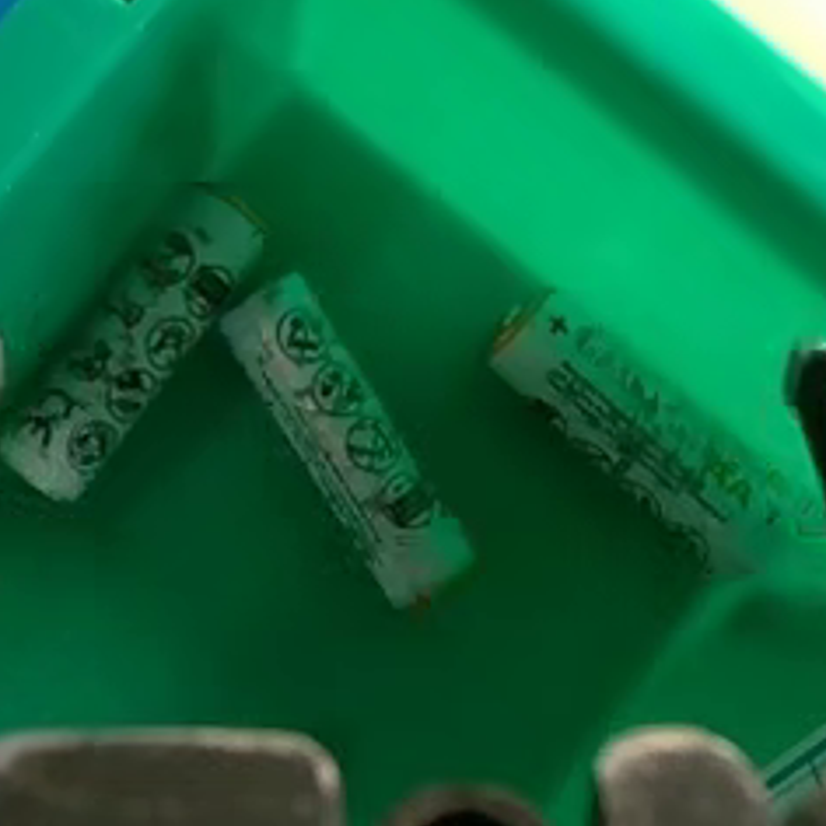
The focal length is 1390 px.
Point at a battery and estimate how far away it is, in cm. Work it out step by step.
Position in the image: (285, 341)
Opposite edges: (254, 294), (439, 587)
Apparent size = sqrt((439 - 254)**2 + (587 - 294)**2) = 347 px
Physical size ~ 4.5 cm
Depth = focal length * physical size / apparent size = 1390 * 4.5 / 347 = 18.0 cm
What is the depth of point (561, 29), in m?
0.13
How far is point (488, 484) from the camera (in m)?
0.19
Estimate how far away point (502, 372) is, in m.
0.19
